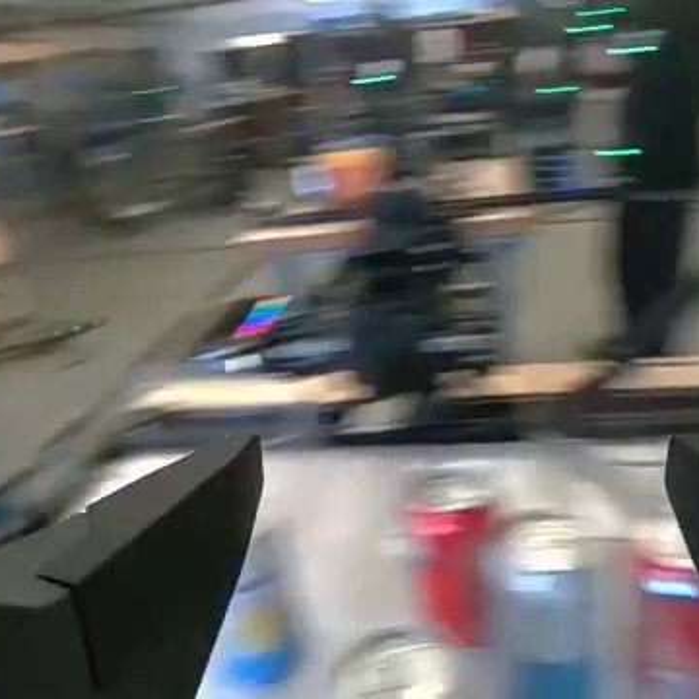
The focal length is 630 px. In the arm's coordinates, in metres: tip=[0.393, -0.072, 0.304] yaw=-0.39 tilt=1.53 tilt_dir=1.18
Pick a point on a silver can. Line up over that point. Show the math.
Silver can: pixel (397, 666)
Going straight down, the gripper lands: below the image
Error right in the image: about -0.039 m
Error up in the image: about 0.126 m
Image right, in the arm's axes = (cos(yaw), sin(yaw)) = (cos(-0.39), sin(-0.39)) = (0.925, -0.380)
Image up, in the arm's axes = (-sin(yaw), cos(yaw)) = (0.380, 0.925)
Move = error right * image right + error up * image up = -0.039 * (0.925, -0.380) + 0.126 * (0.380, 0.925) = (0.012, 0.131) m
New position = tip + move = (0.393, -0.072) + (0.012, 0.131) = (0.405, 0.059) m
Length of the move = sqrt(0.012^2 + 0.131^2) = 0.132 m
Lined up to begin with (within 0.02 m)? 0.132 >= 0.02, so no
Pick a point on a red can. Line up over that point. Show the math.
Red can: pixel (453, 600)
Going straight down, the gripper lands: below the image
Error right in the image: about -0.012 m
Error up in the image: about 0.232 m
Image right, in the arm's axes = (cos(yaw), sin(yaw)) = (cos(-0.39), sin(-0.39)) = (0.925, -0.380)
Image up, in the arm's axes = (-sin(yaw), cos(yaw)) = (0.380, 0.925)
Move = error right * image right + error up * image up = -0.012 * (0.925, -0.380) + 0.232 * (0.380, 0.925) = (0.077, 0.219) m
New position = tip + move = (0.393, -0.072) + (0.077, 0.219) = (0.470, 0.147) m
Length of the move = sqrt(0.077^2 + 0.219^2) = 0.232 m
Lined up to begin with (within 0.02 m)? 0.232 >= 0.02, so no
